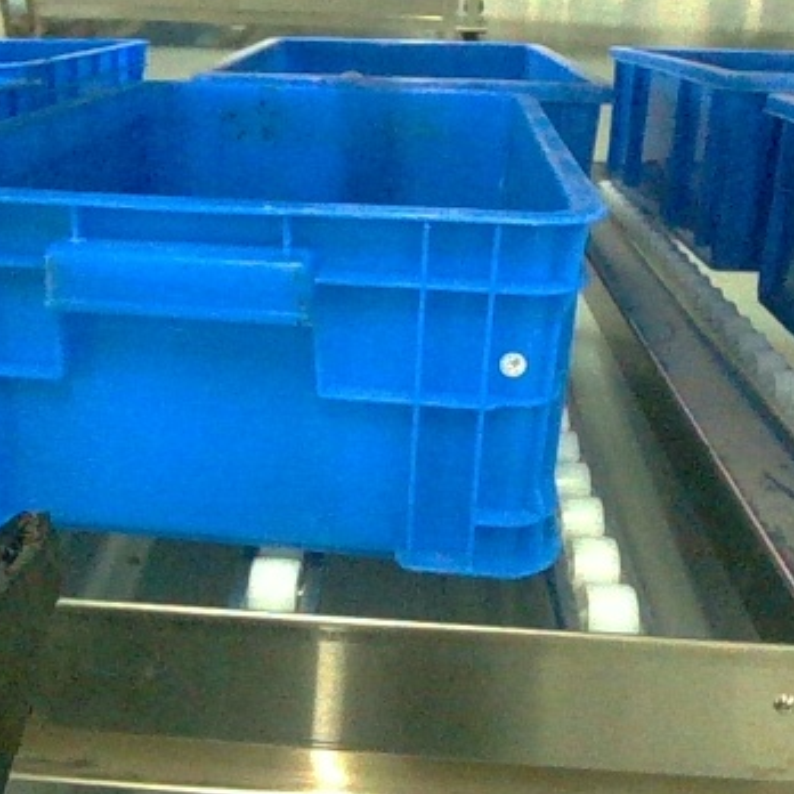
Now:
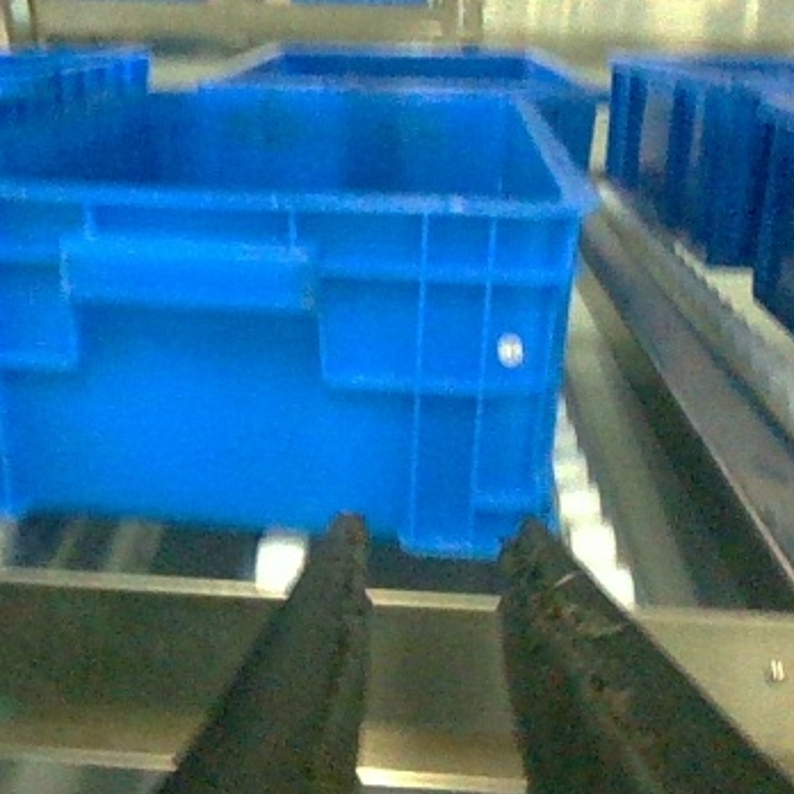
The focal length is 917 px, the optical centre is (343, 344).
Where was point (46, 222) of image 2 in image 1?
[31, 226]
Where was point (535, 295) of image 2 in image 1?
[539, 305]
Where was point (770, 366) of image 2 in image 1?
[776, 372]
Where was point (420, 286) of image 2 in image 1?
[421, 295]
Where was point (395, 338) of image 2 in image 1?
[394, 350]
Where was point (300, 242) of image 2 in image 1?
[294, 249]
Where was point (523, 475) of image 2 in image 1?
[525, 491]
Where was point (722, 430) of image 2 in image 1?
[728, 439]
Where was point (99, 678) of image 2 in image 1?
[84, 700]
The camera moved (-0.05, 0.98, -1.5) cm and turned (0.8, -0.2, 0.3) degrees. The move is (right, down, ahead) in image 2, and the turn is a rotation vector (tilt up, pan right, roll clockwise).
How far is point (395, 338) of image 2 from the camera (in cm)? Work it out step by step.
Match in image 1: (394, 350)
Lens distortion: small
Corrected for the turn = (394, 350) rotated by (-0.8, 0.2, -0.3) degrees = (397, 363)
Shift in y = 363 - 338 = 25 px
Pixels from centre = 363 - 344 = 19 px
Depth = (focal length · move down - pixels from centre · move ahead) / shift = (917 · 0.98 - 19 · (-1.5)) / 25 = (898.66 - (-28.5)) / 25 = 927.16 / 25 = 37.1 cm
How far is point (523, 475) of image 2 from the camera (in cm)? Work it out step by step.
Match in image 1: (525, 491)
Lens distortion: small
Corrected for the turn = (525, 491) rotated by (-0.8, 0.2, -0.3) degrees = (530, 503)
Shift in y = 503 - 475 = 28 px
Pixels from centre = 503 - 344 = 159 px
Depth = (focal length · move down - pixels from centre · move ahead) / shift = (917 · 0.98 - 159 · (-1.5)) / 28 = (898.66 - (-238.5)) / 28 = 1137.16 / 28 = 40.6 cm
